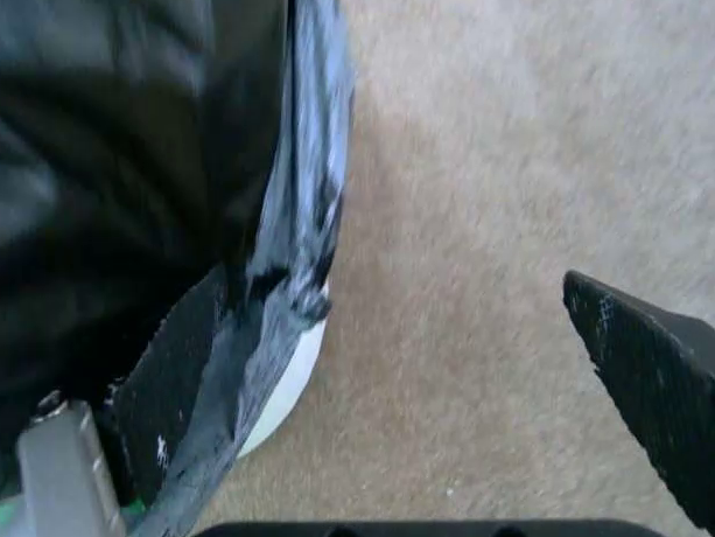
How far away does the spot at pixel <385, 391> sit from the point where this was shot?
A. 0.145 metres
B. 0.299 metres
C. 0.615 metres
B.
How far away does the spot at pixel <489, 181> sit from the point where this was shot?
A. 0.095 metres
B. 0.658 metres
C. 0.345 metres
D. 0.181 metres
C.
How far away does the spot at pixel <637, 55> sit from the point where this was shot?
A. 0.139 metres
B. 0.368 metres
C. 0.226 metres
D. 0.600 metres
B.
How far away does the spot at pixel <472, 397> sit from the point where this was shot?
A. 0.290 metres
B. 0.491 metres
A.
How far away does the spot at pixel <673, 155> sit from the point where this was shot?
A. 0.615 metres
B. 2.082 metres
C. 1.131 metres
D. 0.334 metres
D.
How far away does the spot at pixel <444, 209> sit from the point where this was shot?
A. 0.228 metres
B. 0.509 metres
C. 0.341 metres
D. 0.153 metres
C.
